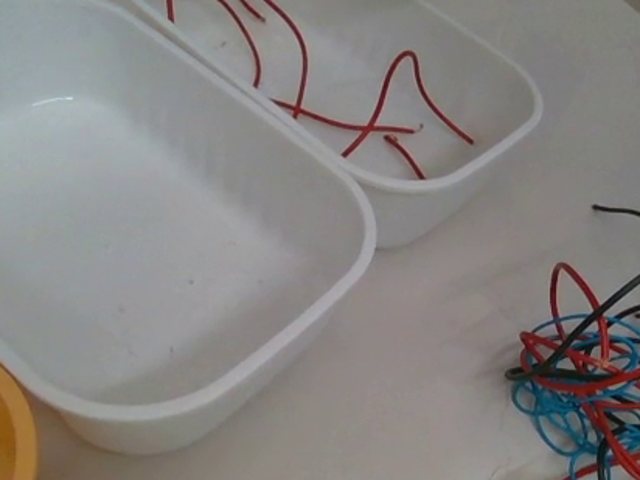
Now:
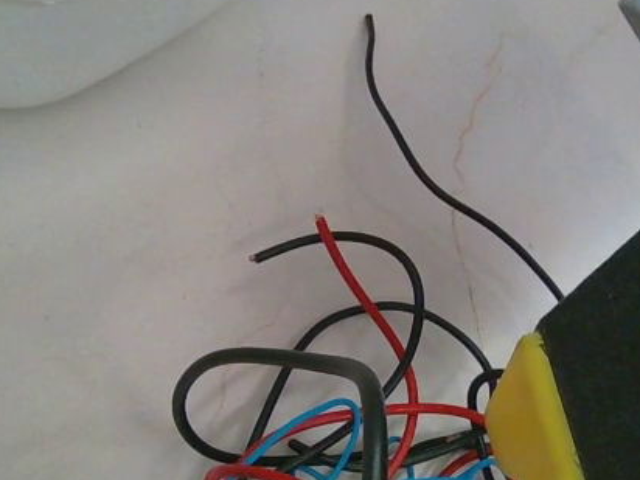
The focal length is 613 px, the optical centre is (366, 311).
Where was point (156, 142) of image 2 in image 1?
[458, 262]
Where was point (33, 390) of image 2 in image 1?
[412, 385]
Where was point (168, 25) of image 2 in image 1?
[463, 200]
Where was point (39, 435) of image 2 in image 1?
[418, 408]
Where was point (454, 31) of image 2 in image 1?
[633, 186]
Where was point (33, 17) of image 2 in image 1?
[423, 201]
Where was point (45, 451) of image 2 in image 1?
[421, 416]
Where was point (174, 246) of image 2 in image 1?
[474, 317]
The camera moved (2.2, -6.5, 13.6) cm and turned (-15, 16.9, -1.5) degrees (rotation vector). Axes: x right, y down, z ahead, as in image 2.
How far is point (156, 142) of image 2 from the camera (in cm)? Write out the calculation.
In image 1: (458, 262)
Lens distortion: small
Corrected for the turn = (458, 262) rotated by (15, -16.9, 1.5) degrees = (278, 92)
Shift in x = 278 - 156 = 122 px
Pixels from centre = 278 - 366 = -88 px
Depth = (focal length * move right - pixels from centre * move ahead) / shift = (613 * 2.2 - (-88) * 13.6) / 122 = (1348.6 - (-1196.8)) / 122 = 2545.4 / 122 = 20.9 cm
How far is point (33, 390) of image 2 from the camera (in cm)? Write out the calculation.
In image 1: (412, 385)
Lens distortion: small
Corrected for the turn = (412, 385) rotated by (15, -16.9, 1.5) degrees = (228, 221)
Shift in x = 228 - 33 = 195 px
Pixels from centre = 228 - 366 = -138 px
Depth = (focal length * move right - pixels from centre * move ahead) / shift = (613 * 2.2 - (-138) * 13.6) / 195 = (1348.6 - (-1876.8)) / 195 = 3225.4 / 195 = 16.5 cm
